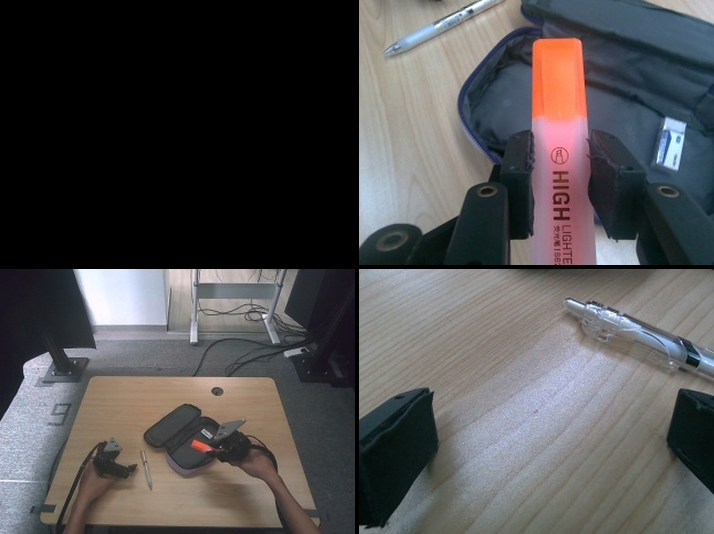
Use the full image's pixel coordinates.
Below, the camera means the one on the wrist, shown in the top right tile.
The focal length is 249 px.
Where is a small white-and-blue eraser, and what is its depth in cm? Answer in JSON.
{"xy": [670, 143], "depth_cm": 19.3}
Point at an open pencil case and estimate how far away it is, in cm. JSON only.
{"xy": [641, 114], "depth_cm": 21.6}
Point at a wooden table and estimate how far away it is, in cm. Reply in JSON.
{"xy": [366, 143], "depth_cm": 20.2}
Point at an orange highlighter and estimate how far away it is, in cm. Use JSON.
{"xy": [560, 165], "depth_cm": 8.9}
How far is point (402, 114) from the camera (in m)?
0.21
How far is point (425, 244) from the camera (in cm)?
6.0
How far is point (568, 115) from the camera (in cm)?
9.1
